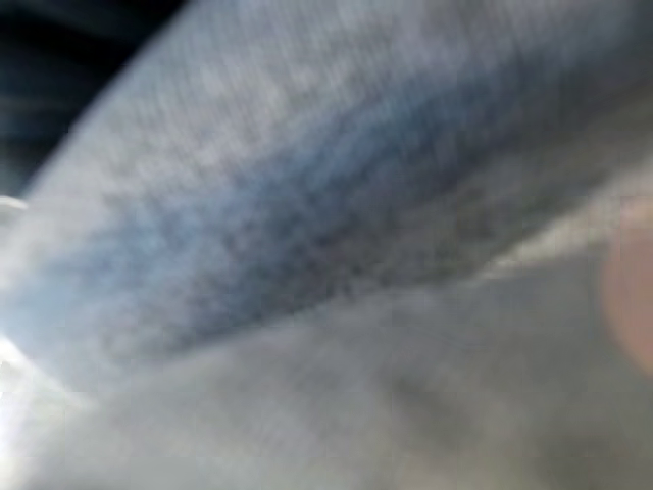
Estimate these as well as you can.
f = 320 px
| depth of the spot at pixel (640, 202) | 5.2 inches. |
